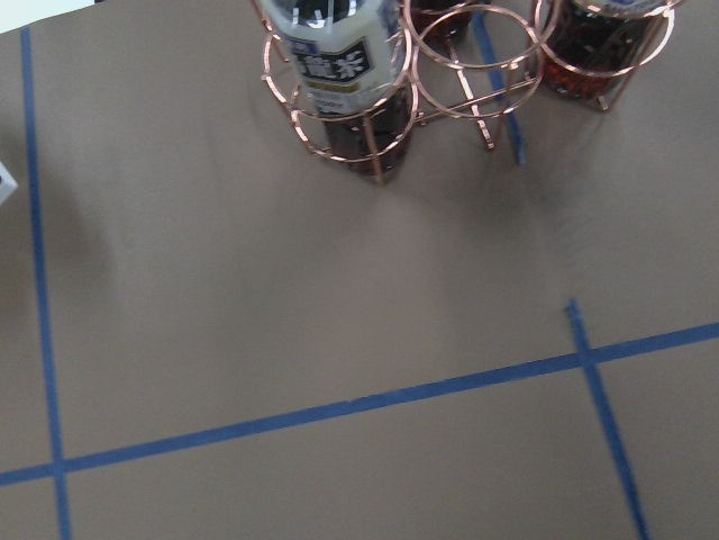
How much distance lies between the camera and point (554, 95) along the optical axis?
15.58 inches

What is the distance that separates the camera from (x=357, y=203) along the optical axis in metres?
0.403

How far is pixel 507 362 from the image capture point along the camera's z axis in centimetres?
36.2

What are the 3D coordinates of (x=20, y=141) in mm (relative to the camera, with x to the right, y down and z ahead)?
(-303, -118, 465)

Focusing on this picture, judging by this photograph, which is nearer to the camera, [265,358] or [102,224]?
[265,358]

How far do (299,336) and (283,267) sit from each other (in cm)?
5.5

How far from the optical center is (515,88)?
39.1 cm

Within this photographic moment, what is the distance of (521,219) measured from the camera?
0.380 metres

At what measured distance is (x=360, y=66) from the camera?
0.912ft

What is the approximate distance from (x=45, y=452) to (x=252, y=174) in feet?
0.882

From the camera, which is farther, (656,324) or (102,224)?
(102,224)

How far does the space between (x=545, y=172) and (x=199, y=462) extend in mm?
331

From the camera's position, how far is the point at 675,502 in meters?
0.327

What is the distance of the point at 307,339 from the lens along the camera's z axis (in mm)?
387

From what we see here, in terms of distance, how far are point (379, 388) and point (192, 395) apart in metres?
0.141

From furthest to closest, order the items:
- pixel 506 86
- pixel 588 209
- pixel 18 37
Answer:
pixel 18 37, pixel 506 86, pixel 588 209

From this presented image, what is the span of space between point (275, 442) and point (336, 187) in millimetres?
196

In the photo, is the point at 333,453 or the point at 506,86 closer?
the point at 333,453

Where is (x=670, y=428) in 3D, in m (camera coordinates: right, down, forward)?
(0.200, 0.100, 0.337)

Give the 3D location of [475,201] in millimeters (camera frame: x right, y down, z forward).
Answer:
(86, -53, 389)

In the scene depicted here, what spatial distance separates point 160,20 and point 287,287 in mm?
277

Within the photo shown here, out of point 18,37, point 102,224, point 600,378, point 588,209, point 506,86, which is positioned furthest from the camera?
point 18,37

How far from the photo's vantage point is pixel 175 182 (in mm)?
431
